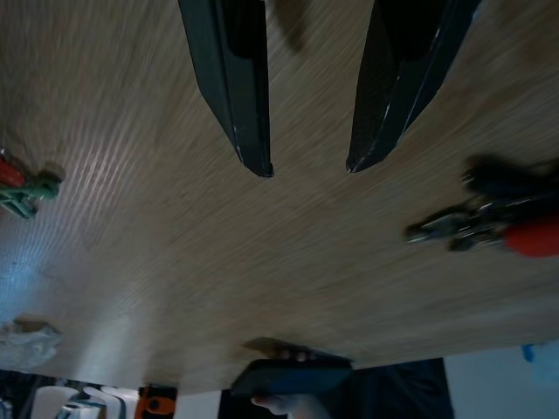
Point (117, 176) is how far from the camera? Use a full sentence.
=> Measured from the camera, point (117, 176) is 19.0 centimeters away.
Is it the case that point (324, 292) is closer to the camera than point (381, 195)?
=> nope
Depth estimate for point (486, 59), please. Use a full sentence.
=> From the lens, point (486, 59) is about 12.8 centimeters away.
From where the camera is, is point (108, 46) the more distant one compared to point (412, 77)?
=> yep
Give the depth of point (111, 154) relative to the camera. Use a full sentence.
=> The depth of point (111, 154) is 17.6 centimeters.
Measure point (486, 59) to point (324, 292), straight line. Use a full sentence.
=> Measured in 3D, the distance from point (486, 59) to point (324, 292) is 24.0 centimeters.
